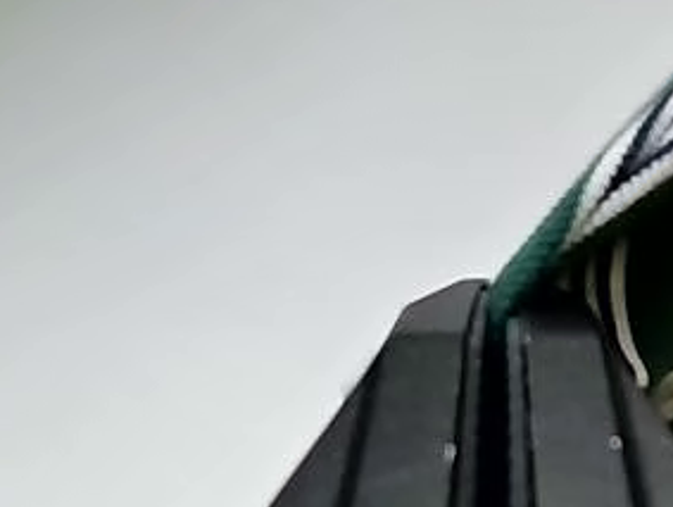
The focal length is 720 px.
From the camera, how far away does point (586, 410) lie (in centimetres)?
6.5

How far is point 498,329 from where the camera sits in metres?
0.076

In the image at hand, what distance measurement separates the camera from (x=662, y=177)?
0.266 ft

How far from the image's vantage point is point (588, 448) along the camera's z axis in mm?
62

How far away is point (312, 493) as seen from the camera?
2.54 inches

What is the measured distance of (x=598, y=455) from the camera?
0.062m

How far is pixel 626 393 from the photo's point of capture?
6.7 cm

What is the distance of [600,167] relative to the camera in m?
0.082
